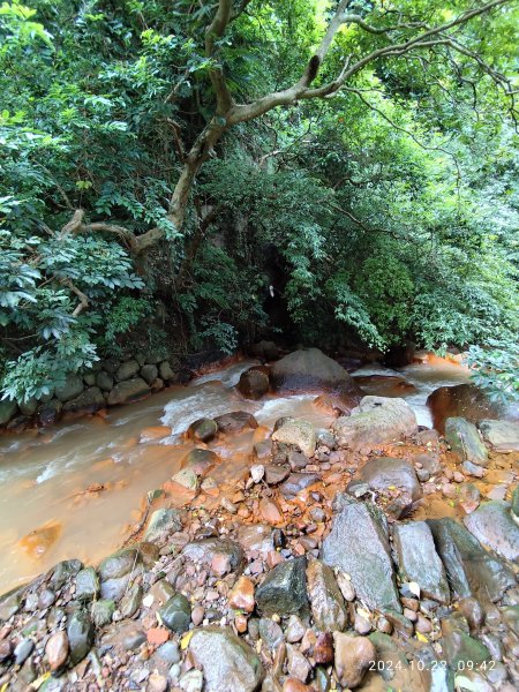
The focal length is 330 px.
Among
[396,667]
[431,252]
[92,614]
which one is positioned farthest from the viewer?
[431,252]

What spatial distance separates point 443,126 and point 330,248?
311 centimetres

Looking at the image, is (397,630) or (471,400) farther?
(471,400)

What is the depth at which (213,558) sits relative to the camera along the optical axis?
8.05 ft

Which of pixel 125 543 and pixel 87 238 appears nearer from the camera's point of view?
pixel 125 543

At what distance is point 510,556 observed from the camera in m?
2.39

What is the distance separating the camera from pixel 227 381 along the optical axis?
6.64 meters

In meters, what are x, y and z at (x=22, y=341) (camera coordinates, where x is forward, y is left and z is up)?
(4.63, 3.34, 0.06)

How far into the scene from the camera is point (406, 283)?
5.80 meters

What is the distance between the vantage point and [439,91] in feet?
18.8

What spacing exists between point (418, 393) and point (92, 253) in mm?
5561

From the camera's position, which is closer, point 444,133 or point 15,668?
point 15,668

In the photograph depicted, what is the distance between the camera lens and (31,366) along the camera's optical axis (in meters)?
2.96

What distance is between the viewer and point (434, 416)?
4902 millimetres

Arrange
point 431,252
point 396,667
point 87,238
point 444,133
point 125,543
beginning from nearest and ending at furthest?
point 396,667
point 125,543
point 87,238
point 431,252
point 444,133

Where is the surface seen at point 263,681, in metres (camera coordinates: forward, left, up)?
(1.80, -0.02, -1.83)

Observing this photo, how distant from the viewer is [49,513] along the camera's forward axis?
3.28 meters

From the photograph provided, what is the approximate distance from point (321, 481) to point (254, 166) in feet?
18.2

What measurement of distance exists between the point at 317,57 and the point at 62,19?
336 cm

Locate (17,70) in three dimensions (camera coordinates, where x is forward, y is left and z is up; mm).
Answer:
(3557, 2617, 2979)

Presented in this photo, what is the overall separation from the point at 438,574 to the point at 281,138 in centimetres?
809

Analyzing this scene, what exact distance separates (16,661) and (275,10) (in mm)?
9294

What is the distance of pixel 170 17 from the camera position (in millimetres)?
4281
